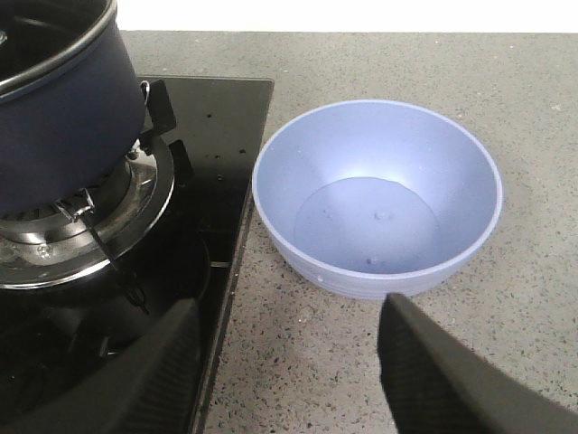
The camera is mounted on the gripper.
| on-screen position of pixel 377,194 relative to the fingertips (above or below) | Above |
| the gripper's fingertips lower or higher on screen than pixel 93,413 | Higher |
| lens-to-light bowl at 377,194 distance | 0.34 m |
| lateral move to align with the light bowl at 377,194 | Right 0.07 m |
